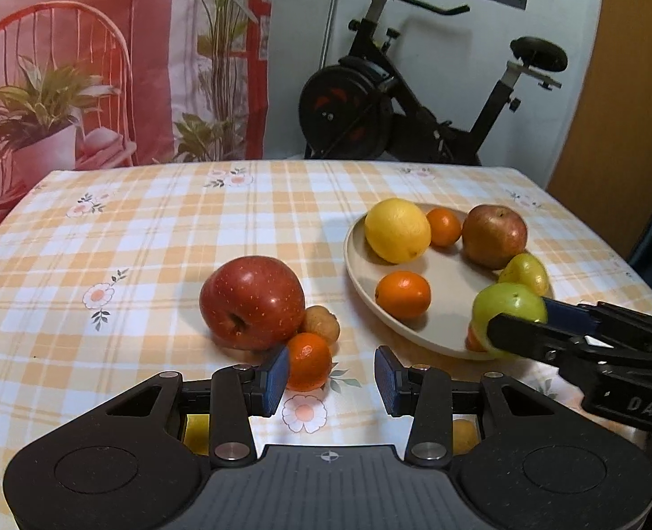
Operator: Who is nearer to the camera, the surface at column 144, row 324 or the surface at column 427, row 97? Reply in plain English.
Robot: The surface at column 144, row 324 sits closer.
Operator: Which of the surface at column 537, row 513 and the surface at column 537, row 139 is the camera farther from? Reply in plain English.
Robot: The surface at column 537, row 139, by depth.
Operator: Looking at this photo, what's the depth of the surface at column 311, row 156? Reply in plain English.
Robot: Looks like 158.2 cm.
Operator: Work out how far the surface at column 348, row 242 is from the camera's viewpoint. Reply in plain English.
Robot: I'd estimate 27.5 cm.
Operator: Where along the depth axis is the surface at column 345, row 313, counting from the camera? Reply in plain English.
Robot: About 25.0 cm from the camera.
